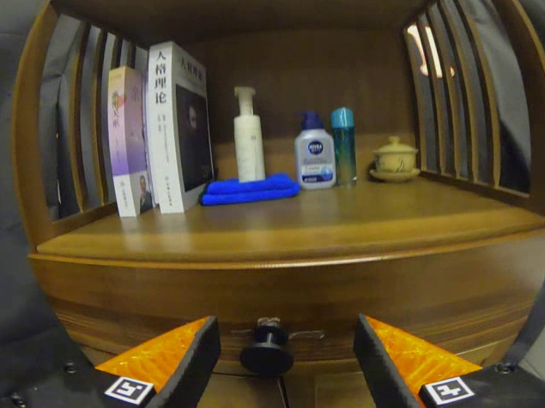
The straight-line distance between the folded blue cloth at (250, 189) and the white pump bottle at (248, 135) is 0.11 m.
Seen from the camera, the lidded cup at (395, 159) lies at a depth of 0.41 m.
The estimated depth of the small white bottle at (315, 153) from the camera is 0.41 m.
